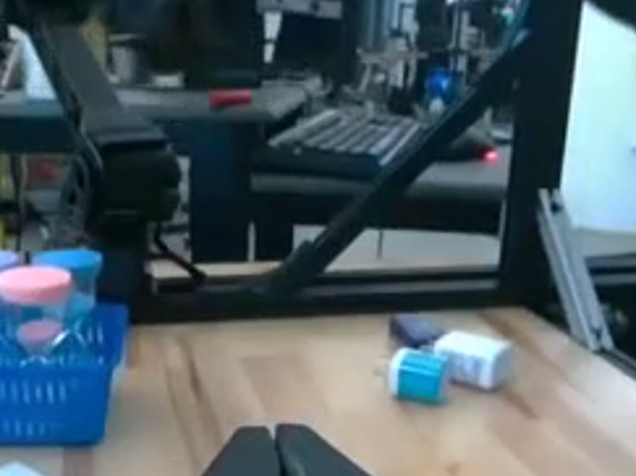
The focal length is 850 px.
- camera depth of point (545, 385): 0.620 meters.
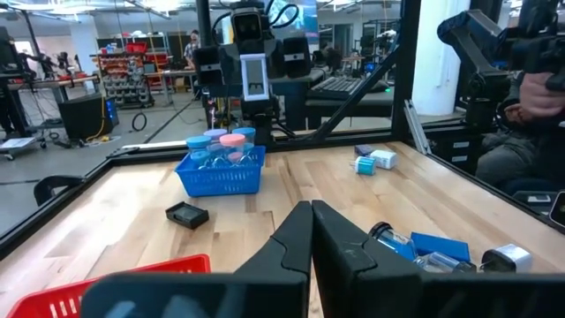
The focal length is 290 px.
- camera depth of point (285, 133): 0.771 meters.
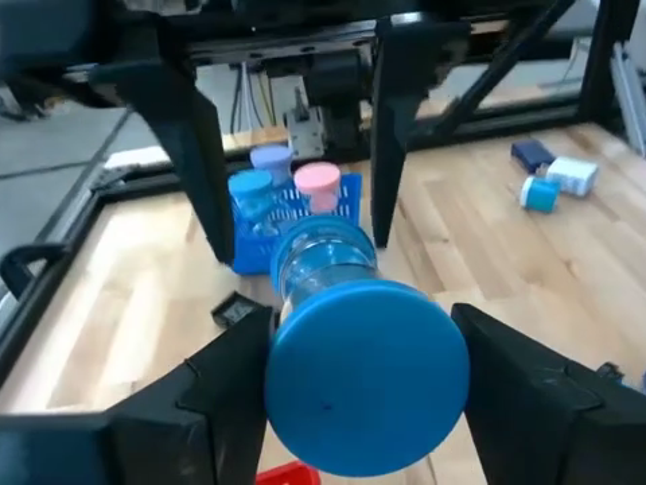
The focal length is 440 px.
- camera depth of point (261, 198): 0.420 meters.
